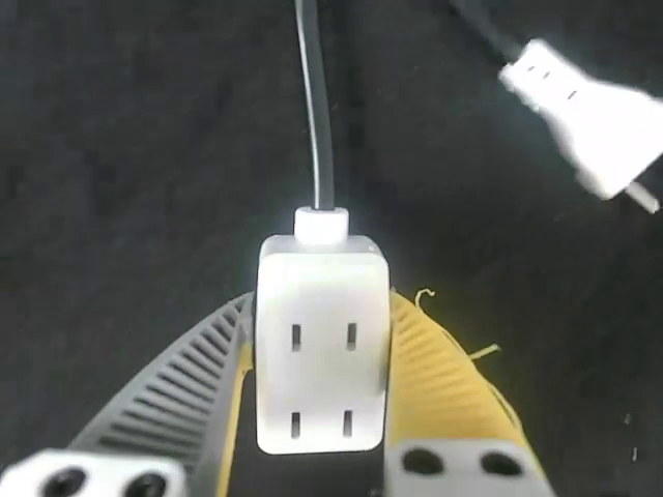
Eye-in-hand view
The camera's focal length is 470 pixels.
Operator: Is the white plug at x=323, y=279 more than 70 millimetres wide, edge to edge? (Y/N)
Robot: N
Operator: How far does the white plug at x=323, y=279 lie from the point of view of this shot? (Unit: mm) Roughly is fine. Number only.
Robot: 108
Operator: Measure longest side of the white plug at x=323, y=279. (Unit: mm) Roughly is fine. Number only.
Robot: 60
